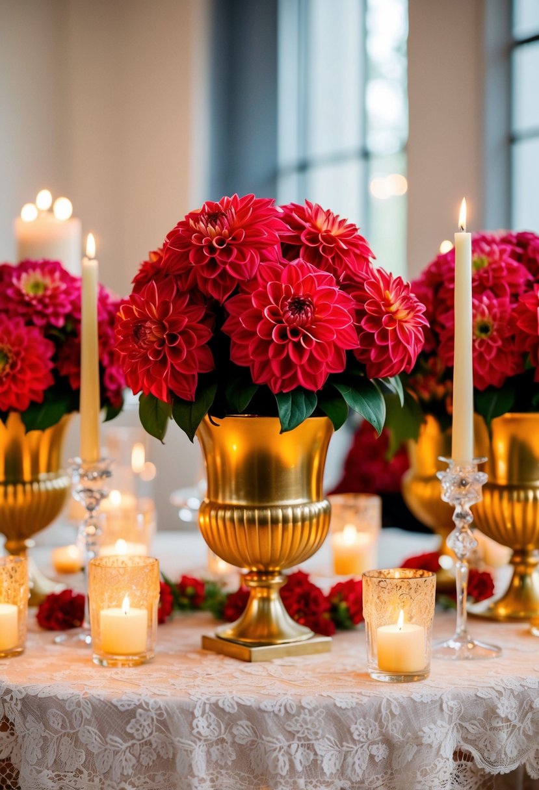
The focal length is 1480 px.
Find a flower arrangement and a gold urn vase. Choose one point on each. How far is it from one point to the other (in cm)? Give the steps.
Flower arrangement: pixel (266, 320), depth ≈ 151.5 cm
Gold urn vase: pixel (263, 520), depth ≈ 159.3 cm
Difference across the image ≈ 21.2 cm
Depth difference = 159.3 − 151.5 = 7.8 cm
Total distance = √(difference across the image² + depth difference²) = √(21.2² + 7.8²) = 22.6 cm
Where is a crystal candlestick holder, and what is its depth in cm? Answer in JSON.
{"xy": [462, 545], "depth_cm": 161.6}
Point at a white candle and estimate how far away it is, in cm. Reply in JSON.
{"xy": [463, 348], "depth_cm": 159.0}
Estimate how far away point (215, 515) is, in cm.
161.7
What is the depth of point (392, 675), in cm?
149.0
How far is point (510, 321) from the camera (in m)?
1.737
